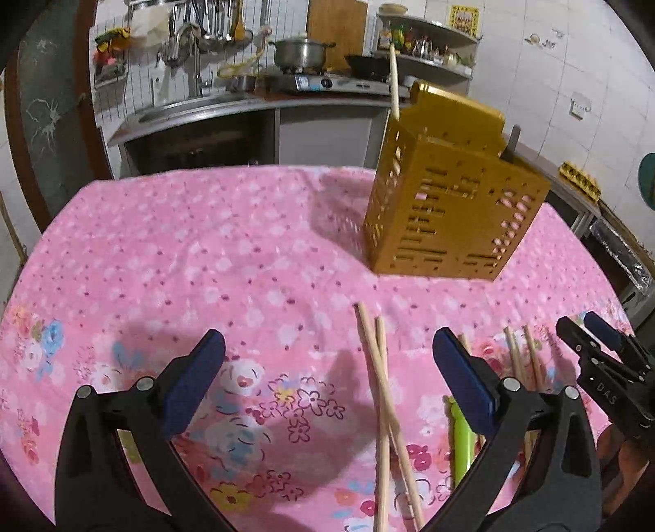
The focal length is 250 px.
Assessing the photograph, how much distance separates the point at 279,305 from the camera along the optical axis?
0.623ft

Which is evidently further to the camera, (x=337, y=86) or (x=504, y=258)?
(x=337, y=86)

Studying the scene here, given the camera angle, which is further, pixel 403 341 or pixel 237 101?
pixel 237 101

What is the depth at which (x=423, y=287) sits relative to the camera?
0.724 feet

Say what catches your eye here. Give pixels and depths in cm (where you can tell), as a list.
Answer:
- pink flowered cloth [205, 246]: 22.2 cm
- sink [193, 107]
- single green utensil [461, 434]: 12.1 cm

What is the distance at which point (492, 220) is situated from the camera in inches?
7.24

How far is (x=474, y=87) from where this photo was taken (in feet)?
4.134

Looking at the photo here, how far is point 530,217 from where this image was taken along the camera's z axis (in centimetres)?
18.0

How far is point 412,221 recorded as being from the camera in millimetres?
187

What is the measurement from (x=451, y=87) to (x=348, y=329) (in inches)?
79.93

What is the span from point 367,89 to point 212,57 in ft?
2.620

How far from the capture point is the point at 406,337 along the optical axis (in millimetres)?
182

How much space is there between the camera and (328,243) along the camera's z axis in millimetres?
244

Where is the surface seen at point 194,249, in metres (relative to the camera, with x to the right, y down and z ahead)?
(-0.127, -0.011, 0.218)

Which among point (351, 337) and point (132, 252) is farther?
point (132, 252)

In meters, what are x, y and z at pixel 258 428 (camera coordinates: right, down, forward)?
(-0.041, 0.101, 0.124)

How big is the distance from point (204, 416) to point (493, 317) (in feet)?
0.834

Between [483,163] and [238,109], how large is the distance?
0.821m
